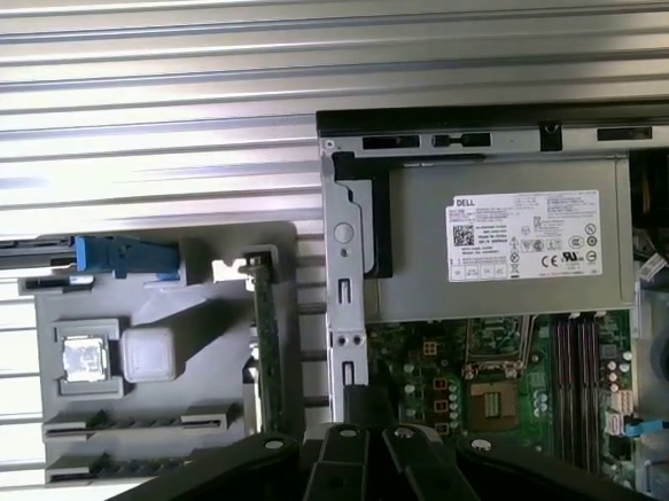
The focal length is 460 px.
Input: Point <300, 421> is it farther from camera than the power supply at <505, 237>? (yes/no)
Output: yes
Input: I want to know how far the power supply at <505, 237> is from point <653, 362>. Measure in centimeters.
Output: about 26.5 centimeters
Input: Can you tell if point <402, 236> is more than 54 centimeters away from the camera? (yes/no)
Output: no
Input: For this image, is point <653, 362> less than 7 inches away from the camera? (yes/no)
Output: no
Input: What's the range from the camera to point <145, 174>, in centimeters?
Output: about 37.9 centimeters
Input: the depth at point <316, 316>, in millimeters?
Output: about 378 millimeters
